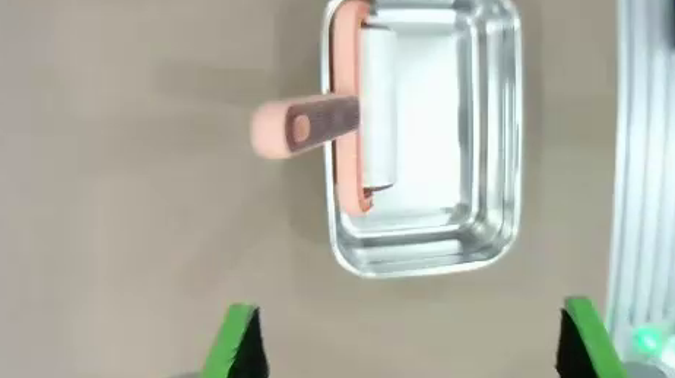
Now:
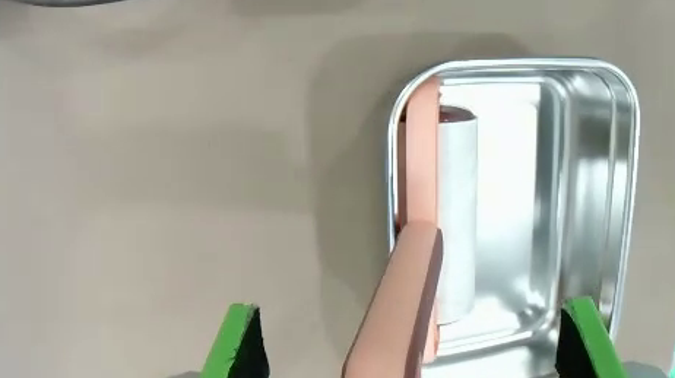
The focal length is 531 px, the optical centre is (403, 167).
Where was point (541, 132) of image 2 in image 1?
[458, 57]
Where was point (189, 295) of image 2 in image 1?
[182, 172]
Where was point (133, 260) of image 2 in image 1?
[143, 143]
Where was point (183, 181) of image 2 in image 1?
[185, 82]
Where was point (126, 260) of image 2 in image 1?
[138, 143]
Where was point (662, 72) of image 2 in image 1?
[566, 15]
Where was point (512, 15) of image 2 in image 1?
out of view
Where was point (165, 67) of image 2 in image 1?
[179, 1]
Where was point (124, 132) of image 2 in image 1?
[146, 46]
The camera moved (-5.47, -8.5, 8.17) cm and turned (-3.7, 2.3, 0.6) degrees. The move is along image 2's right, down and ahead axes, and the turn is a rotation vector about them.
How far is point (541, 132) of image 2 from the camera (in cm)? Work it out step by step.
Match in image 1: (458, 57)
Lens distortion: small
With the camera's turn undone = (458, 57) rotated by (3.7, -2.3, -0.6) degrees = (436, 21)
Shift in y = 21 - 132 = -111 px
Pixels from centre = 21 - 167 = -146 px
Depth = (focal length * move down - pixels from centre * move ahead) / shift = (531 * (-8.5) - (-146) * 8.17) / (-111) = (-4513.5 - (-1192.82)) / (-111) = -3320.68 / (-111) = 29.9 cm
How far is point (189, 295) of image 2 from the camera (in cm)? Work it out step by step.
Match in image 1: (182, 172)
Lens distortion: too large to triangulate
Depth by eye: about 26.2 cm
